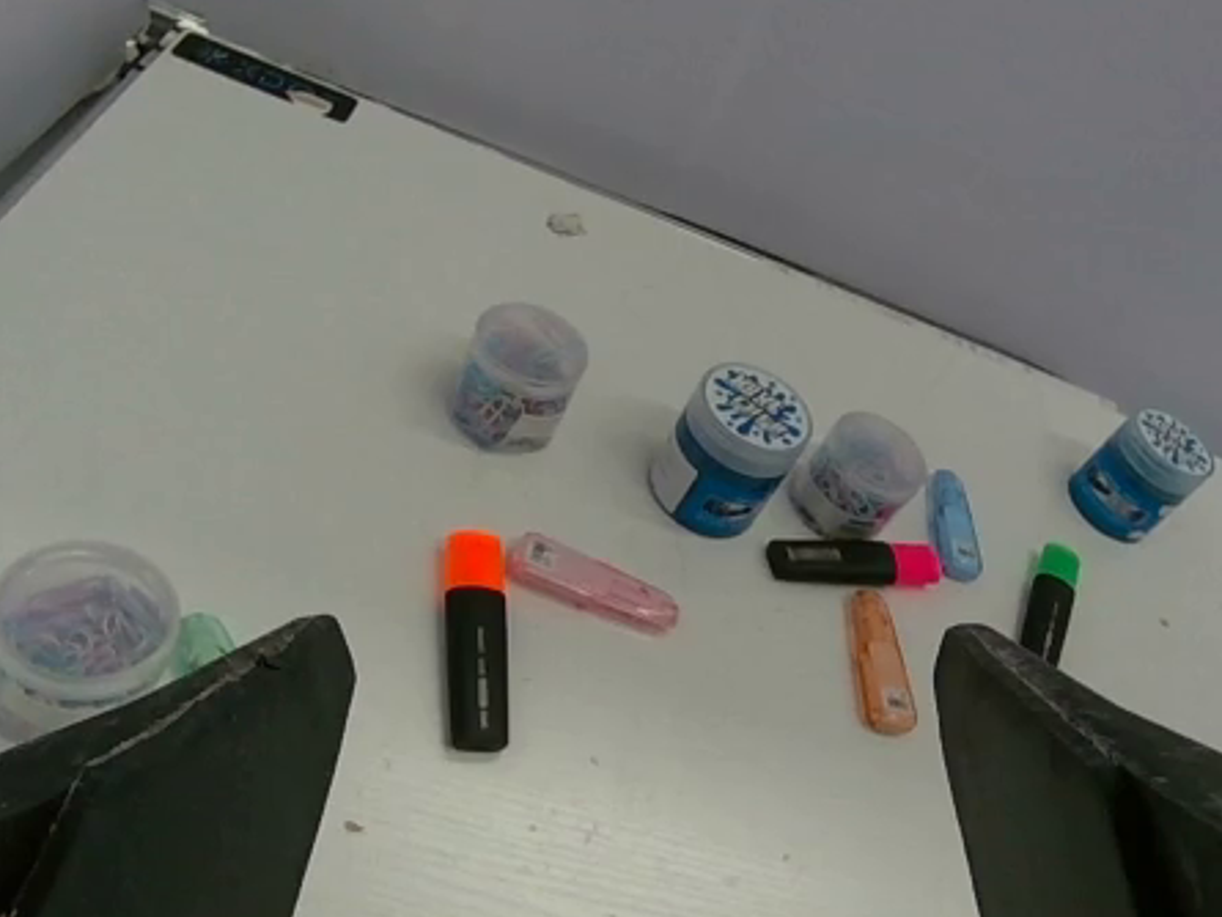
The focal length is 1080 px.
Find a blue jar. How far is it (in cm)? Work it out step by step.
Position in the image: (1151, 459)
Endpoints: (1091, 525), (1188, 428)
Size in pixels = √((1188 - 1091)² + (525 - 428)²) = 137 px
Physical size ≈ 9.0 cm
Depth = focal length · physical size / size in pixels = 1080 · 9.0 / 137 = 70.9 cm
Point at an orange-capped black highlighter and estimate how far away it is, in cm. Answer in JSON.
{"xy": [473, 608], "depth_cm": 47.2}
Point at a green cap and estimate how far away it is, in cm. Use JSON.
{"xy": [1061, 561], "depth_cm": 66.7}
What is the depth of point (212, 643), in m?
0.424
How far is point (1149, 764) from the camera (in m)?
0.091
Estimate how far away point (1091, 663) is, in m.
0.642
